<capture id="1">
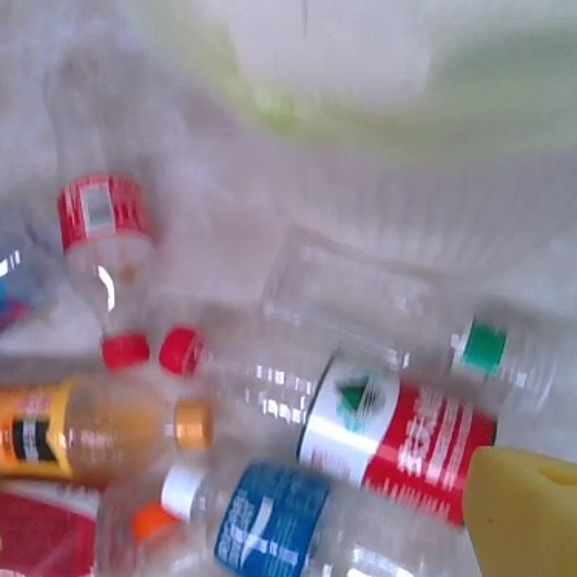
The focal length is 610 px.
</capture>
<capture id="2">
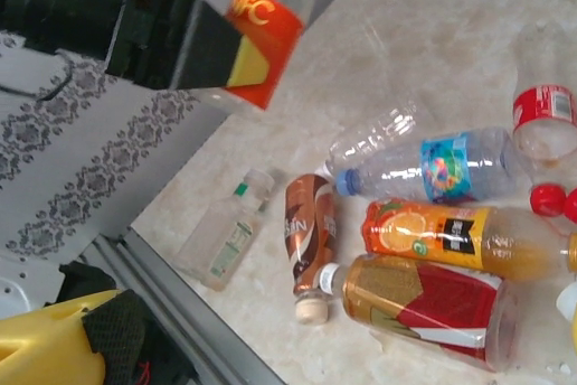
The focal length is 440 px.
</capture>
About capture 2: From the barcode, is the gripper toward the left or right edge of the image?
left
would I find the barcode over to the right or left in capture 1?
left
